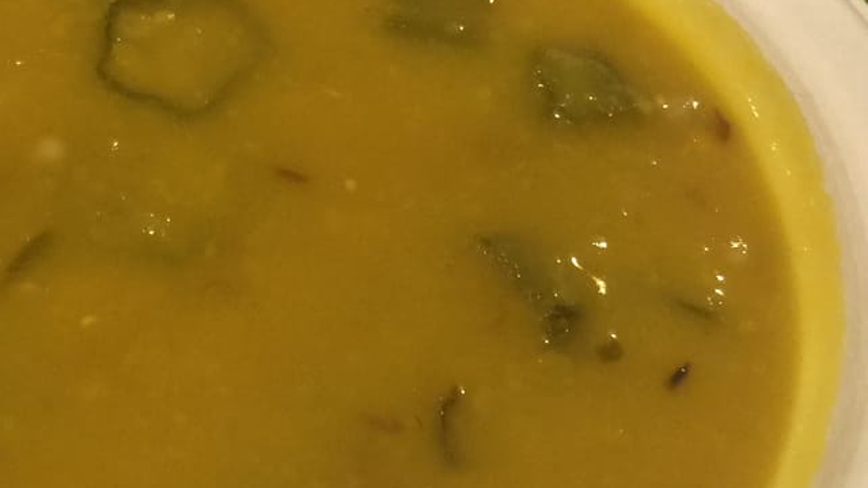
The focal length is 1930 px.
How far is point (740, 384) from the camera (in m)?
0.18
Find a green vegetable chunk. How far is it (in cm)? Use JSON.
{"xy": [178, 48], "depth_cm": 20.6}
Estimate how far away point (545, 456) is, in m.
0.18
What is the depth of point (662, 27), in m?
0.21
